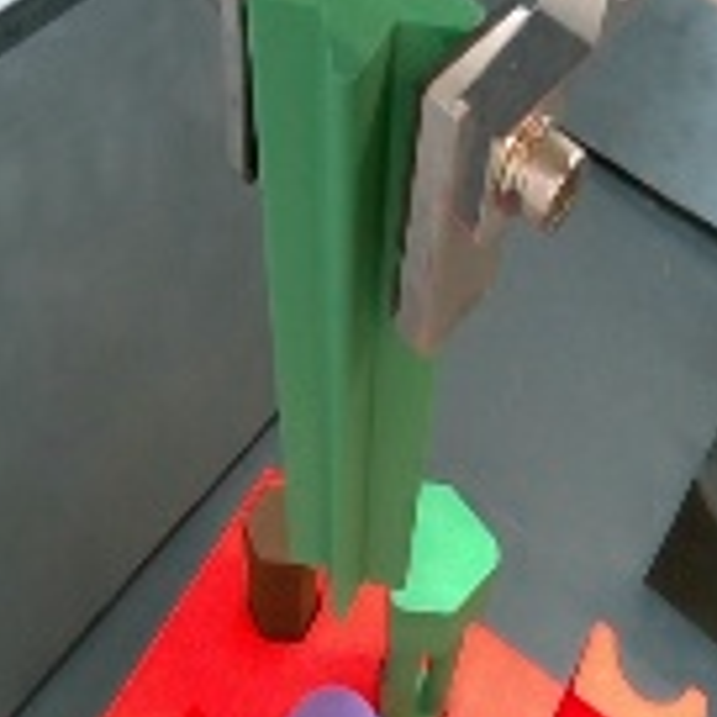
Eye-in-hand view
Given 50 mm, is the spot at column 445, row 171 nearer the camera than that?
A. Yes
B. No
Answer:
B.
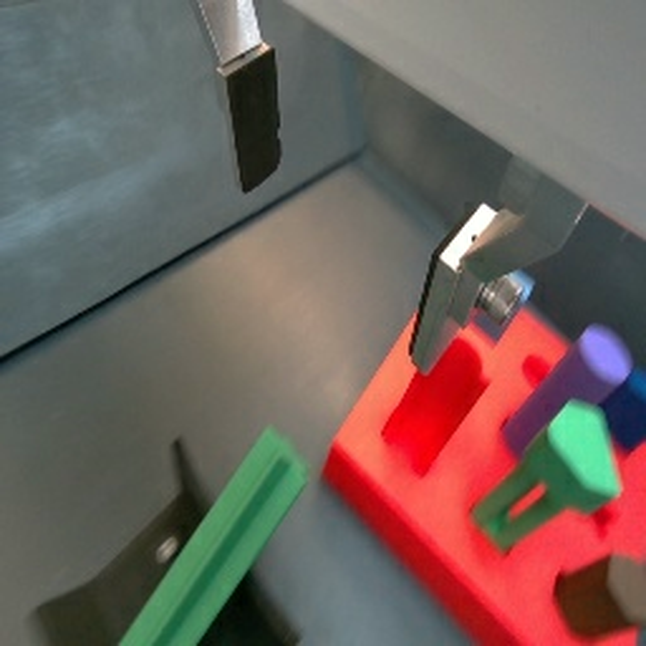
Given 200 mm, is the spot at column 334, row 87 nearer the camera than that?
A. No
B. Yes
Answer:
A.
